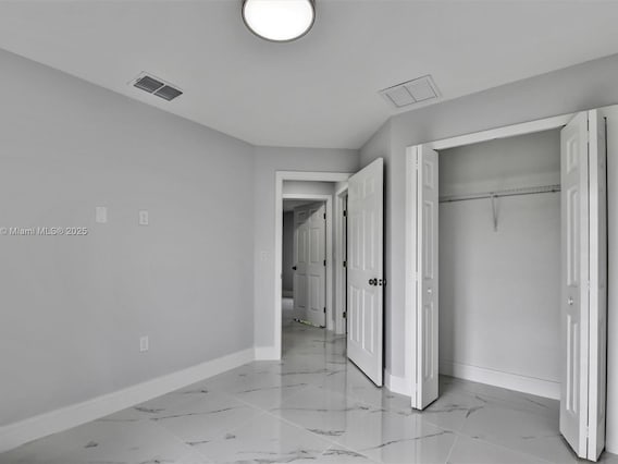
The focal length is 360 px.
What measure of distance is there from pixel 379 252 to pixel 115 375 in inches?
95.9

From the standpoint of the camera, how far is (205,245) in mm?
3540

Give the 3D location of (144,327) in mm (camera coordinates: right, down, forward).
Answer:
(-1390, 802, 2978)

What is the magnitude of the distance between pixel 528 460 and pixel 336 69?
273cm

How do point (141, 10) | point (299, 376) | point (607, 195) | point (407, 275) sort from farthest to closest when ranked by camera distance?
point (299, 376)
point (407, 275)
point (607, 195)
point (141, 10)

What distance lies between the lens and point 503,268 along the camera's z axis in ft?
11.2

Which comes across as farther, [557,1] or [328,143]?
[328,143]

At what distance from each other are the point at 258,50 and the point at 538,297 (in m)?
3.06

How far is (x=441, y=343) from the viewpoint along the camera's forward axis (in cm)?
372

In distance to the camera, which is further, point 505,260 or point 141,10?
point 505,260

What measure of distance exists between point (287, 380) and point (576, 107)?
3.19 meters

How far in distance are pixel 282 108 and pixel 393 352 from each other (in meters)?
2.38

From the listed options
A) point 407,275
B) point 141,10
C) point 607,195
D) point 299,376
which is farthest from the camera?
point 299,376

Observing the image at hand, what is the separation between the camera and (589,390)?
218 cm

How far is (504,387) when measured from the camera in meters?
3.35

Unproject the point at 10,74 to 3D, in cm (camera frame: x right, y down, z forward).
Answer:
(-190, -100, 221)

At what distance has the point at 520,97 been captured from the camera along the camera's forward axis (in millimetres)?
2688

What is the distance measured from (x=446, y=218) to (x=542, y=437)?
1967mm

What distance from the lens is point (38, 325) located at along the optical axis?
2.31 metres

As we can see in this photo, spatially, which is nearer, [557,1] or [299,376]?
[557,1]

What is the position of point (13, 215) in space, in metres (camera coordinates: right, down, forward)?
(-1.89, -0.11, 2.22)

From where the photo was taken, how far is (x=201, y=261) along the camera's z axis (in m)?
3.50

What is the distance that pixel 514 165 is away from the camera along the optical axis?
11.0 feet
